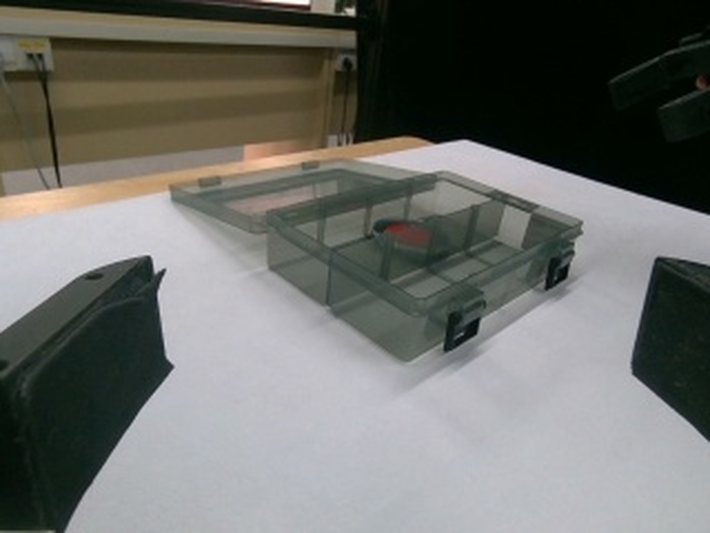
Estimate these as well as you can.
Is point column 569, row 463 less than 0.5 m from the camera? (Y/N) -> Y
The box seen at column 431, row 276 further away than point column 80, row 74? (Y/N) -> N
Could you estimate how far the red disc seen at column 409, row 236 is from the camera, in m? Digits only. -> 0.320
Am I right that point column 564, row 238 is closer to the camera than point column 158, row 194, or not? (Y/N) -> Y
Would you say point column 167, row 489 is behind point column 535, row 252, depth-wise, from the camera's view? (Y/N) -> N
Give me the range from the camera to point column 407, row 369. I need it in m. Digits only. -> 0.254
